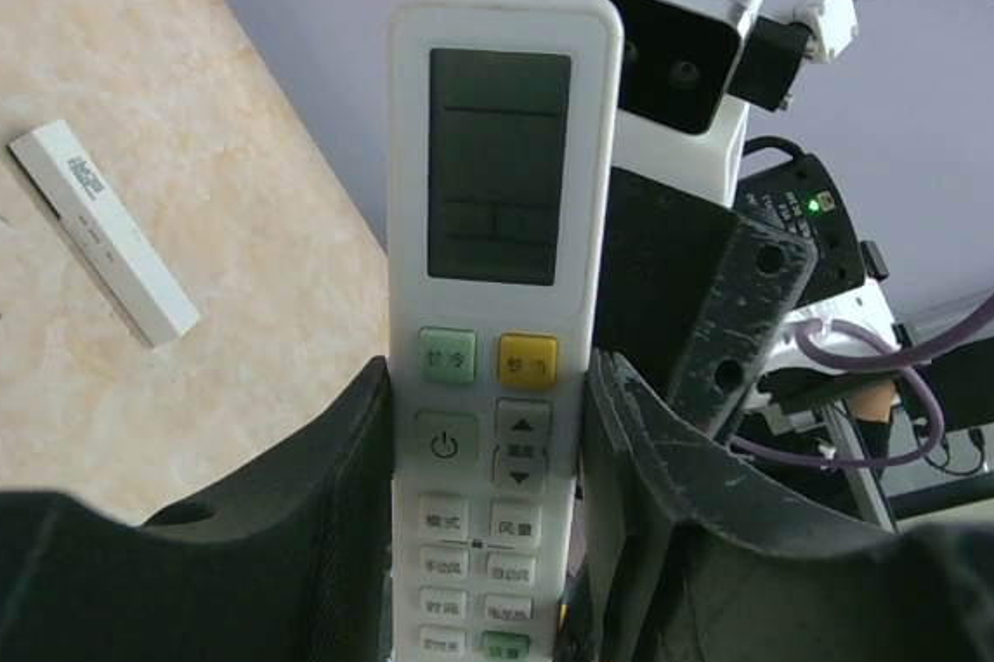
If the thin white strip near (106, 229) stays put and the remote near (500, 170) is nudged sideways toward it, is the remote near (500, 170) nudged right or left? Left
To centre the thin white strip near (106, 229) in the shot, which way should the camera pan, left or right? Left
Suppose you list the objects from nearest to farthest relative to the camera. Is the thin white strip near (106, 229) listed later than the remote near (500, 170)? Yes
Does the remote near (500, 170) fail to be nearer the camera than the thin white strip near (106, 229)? No
